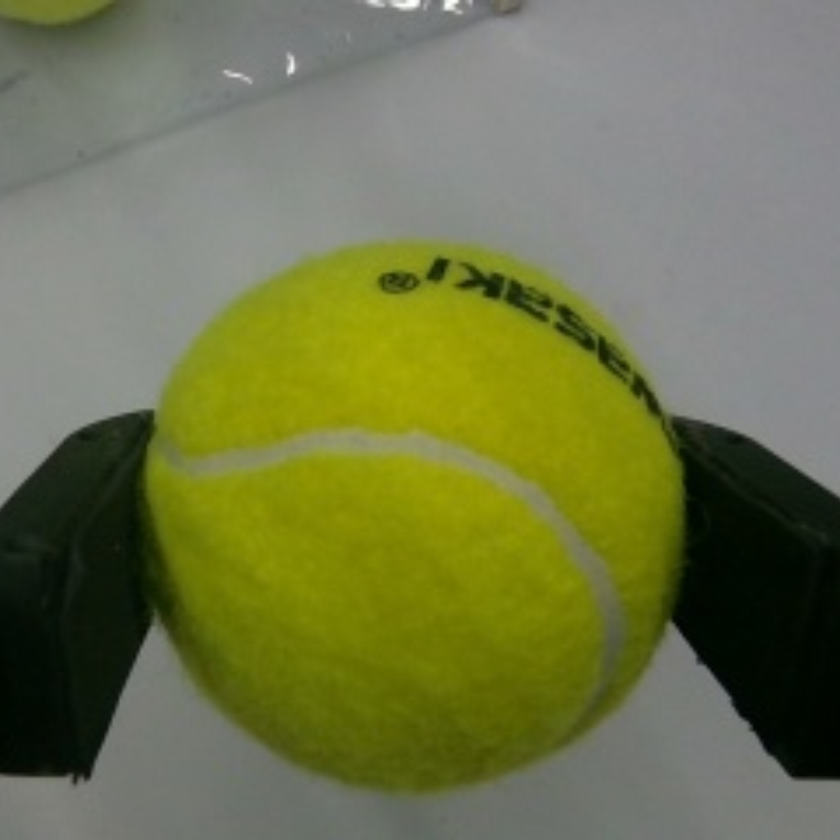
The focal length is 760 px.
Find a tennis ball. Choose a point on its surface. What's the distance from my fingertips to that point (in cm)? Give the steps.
Where the fingertips would meet: pixel (398, 463), depth ≈ 11.2 cm
Tennis ball: pixel (414, 488), depth ≈ 6.9 cm
Forward = object depth - fingertip depth = 6.9 - 11.2 = -4.3 cm
Right of the fingertips ≈ -0.2 cm
Down from the fingertips ≈ 0.0 cm
Distance = sqrt(forward^2 + right^2 + down^2) = sqrt((-4.3)^2 + (-0.2)^2 + 0.0^2) = 4.3 cm
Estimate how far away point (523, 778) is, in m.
0.178
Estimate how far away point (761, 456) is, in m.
0.086
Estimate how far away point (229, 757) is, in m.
0.175
